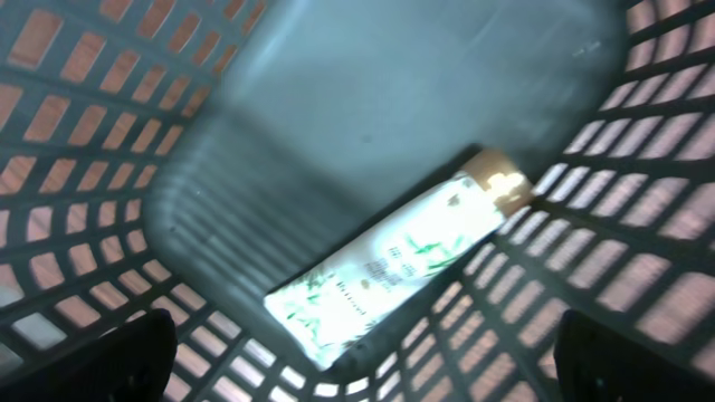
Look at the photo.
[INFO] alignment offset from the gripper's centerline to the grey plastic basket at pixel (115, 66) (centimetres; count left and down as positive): (13.3, -5.2)
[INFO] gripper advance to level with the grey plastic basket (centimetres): 13.8
